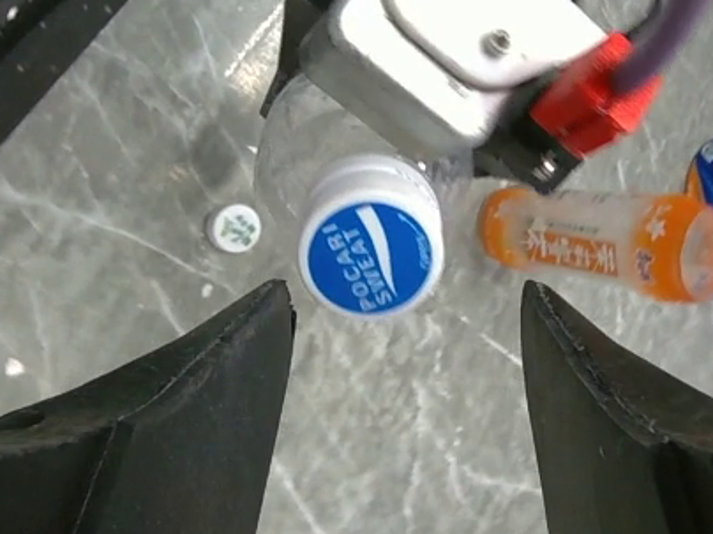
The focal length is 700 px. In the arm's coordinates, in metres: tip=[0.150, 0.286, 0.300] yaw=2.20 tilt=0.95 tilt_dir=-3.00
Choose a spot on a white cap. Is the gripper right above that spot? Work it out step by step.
White cap: pixel (369, 251)
Spot straight below the gripper: (403, 298)
Gap right in the picture ≈ -0.013 m
Gap up in the picture ≈ 0.012 m
Picture right, in the arm's axes = (cos(yaw), sin(yaw)) = (cos(2.20), sin(2.20)) = (-0.589, 0.808)
Picture up, in the arm's axes = (-sin(yaw), cos(yaw)) = (-0.808, -0.589)
Move = gap right · picture right + gap up · picture up = -0.013 · (-0.589, 0.808) + 0.012 · (-0.808, -0.589) = (-0.002, -0.018) m
New position = tip + move = (0.150, 0.286) + (-0.002, -0.018) = (0.148, 0.268) m
Length of the move = √((-0.002)² + (-0.018)²) = 0.018 m
Lined up (within 0.02 m)? 0.018 < 0.02, so yes
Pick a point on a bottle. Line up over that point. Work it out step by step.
Bottle: pixel (671, 247)
Spot straight below the gripper: (403, 298)
Gap right in the picture ≈ 0.240 m
Gap up in the picture ≈ -0.017 m, after correcting for the viewing angle (in raw pixels, the point is above the landing spot)
Picture right, in the arm's axes = (cos(yaw), sin(yaw)) = (cos(2.20), sin(2.20)) = (-0.589, 0.808)
Picture up, in the arm's axes = (-sin(yaw), cos(yaw)) = (-0.808, -0.589)
Move = gap right · picture right + gap up · picture up = 0.240 · (-0.589, 0.808) + (-0.017) · (-0.808, -0.589) = (-0.128, 0.204) m
New position = tip + move = (0.150, 0.286) + (-0.128, 0.204) = (0.022, 0.490) m
Length of the move = √((-0.128)² + 0.204²) = 0.241 m
Lined up before moving (within 0.02 m)? 0.241 ≥ 0.02, so no
